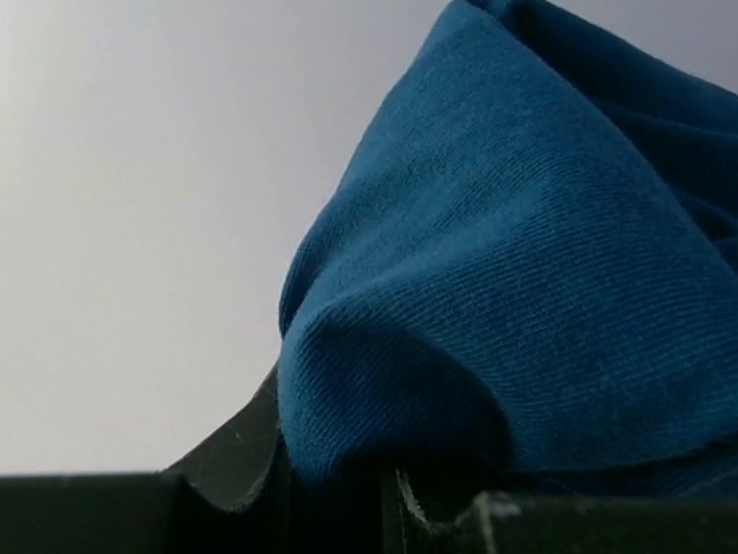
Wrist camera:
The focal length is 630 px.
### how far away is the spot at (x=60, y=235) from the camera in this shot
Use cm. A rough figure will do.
52 centimetres

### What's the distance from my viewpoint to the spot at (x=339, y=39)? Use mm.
401 millimetres

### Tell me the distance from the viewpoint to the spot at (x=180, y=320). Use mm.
525 millimetres

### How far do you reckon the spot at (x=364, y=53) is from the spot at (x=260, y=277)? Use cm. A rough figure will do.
18 centimetres

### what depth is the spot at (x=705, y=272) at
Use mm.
83 millimetres

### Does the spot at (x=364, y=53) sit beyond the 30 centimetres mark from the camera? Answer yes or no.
yes

